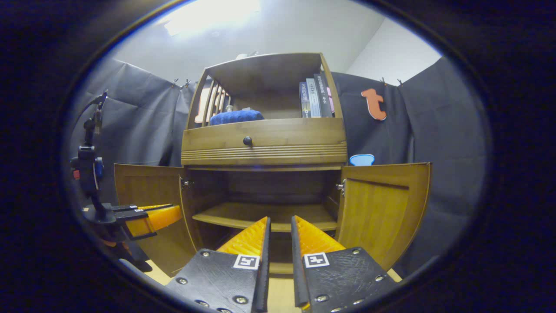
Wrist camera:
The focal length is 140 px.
Q: Is the spot at pixel (246, 198) more than 40 in from where the picture was taken?
A: no
Q: In this photo, does the spot at pixel (277, 186) lie less than 50 in from the point the shot was taken from?
A: yes
Q: Of the spot at pixel (265, 122) and the spot at pixel (171, 125), which is a longer way from the camera?
A: spot at pixel (171, 125)
Q: How much further away from here is the spot at pixel (392, 154) than the spot at pixel (233, 221), in inches?
A: 9.7
Q: I'd like the distance from the camera to the spot at pixel (216, 112). [inches]
A: 25.0
Q: Tell me how far it is between the spot at pixel (171, 125) and the spot at pixel (233, 221). [inches]
A: 27.8
